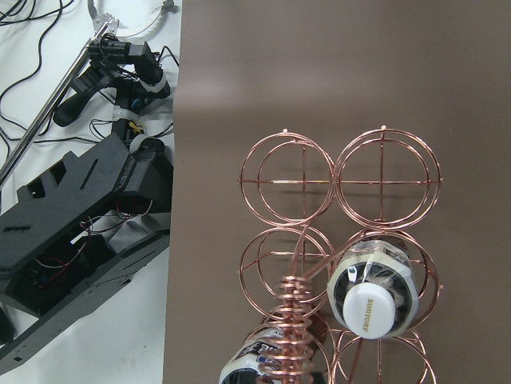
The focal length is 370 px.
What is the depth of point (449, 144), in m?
0.43
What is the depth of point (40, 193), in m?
0.55
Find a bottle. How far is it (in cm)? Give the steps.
Position in the image: (373, 299)
Endpoints: (329, 301), (413, 280)
Size in the image = √((413 − 329)² + (301 − 280)²) = 87 px
Real size ≈ 6.5 cm
Distance = focal length × real size / size in the image = 370 × 6.5 / 87 = 27.6 cm
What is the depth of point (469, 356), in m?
0.41
